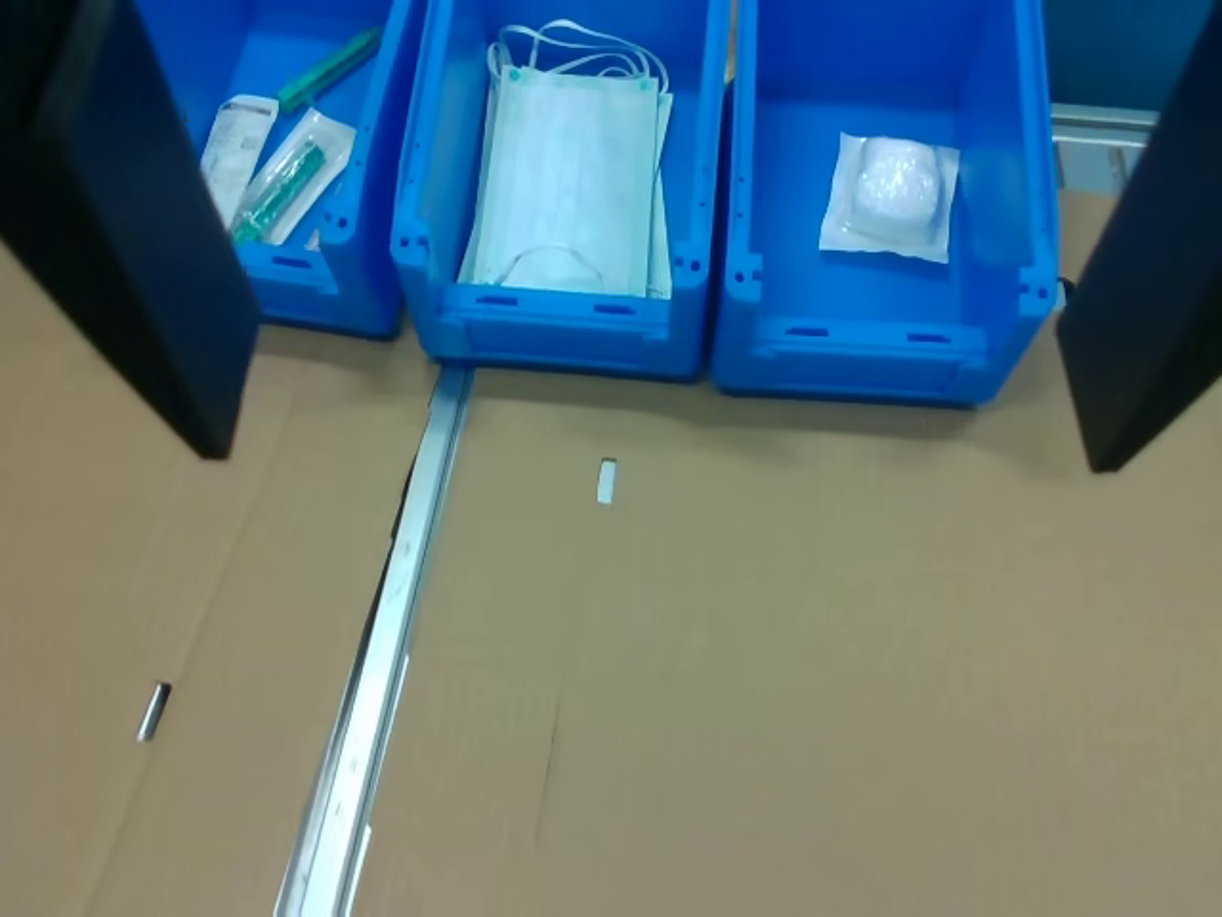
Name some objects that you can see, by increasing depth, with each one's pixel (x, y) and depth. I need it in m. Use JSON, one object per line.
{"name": "metal rail", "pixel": [327, 856], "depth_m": 0.501}
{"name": "blue plastic bin", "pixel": [335, 272], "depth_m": 0.584}
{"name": "blue plastic bin", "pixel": [440, 159], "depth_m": 0.591}
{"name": "white packaged gauze", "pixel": [886, 195], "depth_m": 0.657}
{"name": "white face mask", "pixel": [569, 199], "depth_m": 0.670}
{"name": "blue plastic bin", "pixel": [970, 75], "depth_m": 0.678}
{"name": "green packaged syringe", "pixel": [319, 148], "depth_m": 0.693}
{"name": "metal rail", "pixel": [1096, 149], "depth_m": 0.756}

